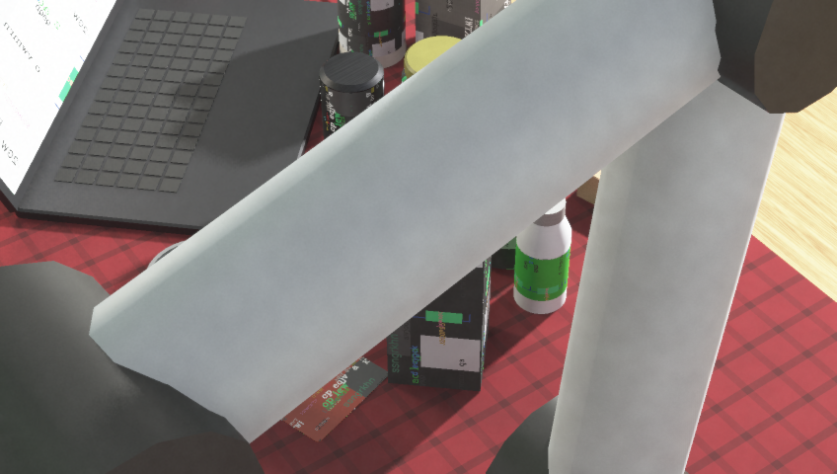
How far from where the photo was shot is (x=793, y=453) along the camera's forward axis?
3.536ft

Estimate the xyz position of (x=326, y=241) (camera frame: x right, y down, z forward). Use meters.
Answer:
(-0.036, 0.002, 0.569)

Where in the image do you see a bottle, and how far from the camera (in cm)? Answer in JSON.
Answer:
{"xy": [543, 262], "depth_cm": 114.1}

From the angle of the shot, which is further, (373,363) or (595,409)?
(373,363)

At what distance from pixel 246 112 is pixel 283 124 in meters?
0.04

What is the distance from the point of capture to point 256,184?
4.202ft

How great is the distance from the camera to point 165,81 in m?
1.39

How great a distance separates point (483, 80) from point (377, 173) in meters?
0.06

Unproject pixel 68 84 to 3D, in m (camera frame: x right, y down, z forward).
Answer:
(-0.327, -0.142, 1.367)

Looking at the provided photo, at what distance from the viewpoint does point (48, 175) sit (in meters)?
1.29

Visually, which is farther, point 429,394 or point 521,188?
point 429,394

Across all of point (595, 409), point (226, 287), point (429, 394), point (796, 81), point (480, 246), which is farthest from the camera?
point (429, 394)

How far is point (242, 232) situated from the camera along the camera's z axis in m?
0.57

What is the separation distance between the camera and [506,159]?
1.933 feet

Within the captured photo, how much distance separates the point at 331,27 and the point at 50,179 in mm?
327

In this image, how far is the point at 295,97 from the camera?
1.37 m

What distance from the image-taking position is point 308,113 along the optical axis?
4.434 ft

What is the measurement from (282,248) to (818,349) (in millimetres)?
696
